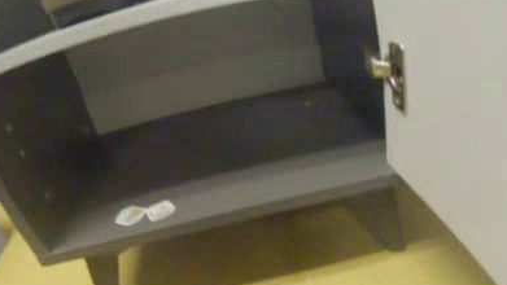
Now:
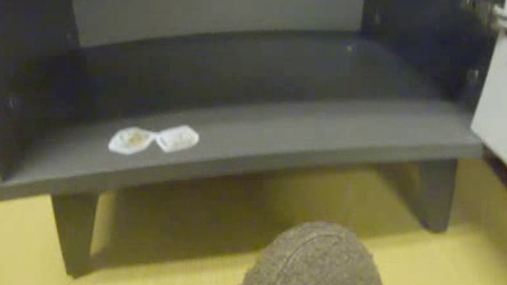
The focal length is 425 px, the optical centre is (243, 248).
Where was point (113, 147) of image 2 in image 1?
[118, 221]
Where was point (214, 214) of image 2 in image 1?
[214, 259]
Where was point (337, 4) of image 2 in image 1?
[299, 62]
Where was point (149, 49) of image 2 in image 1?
[152, 131]
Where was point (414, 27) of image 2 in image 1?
[354, 78]
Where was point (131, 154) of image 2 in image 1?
[132, 225]
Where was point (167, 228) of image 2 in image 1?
[179, 273]
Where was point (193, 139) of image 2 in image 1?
[171, 209]
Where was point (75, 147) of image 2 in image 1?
[97, 221]
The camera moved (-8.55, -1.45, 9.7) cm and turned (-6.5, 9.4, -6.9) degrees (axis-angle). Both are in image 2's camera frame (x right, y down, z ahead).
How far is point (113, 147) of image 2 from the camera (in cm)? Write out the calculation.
Match in image 1: (118, 221)
Lens distortion: too large to triangulate
Depth by eye ≈ 25.8 cm
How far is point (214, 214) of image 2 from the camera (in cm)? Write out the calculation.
Match in image 1: (214, 259)
Lens distortion: too large to triangulate
Depth by eye ≈ 38.3 cm
